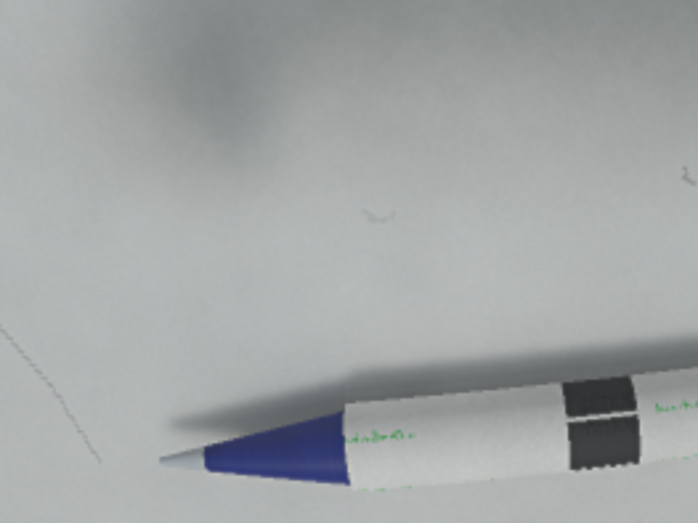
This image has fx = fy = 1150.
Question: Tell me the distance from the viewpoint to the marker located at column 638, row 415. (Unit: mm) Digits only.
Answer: 172

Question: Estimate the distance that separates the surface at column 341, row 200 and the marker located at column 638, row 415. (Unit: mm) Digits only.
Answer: 56

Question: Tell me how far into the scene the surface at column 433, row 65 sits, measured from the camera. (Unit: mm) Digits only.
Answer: 164

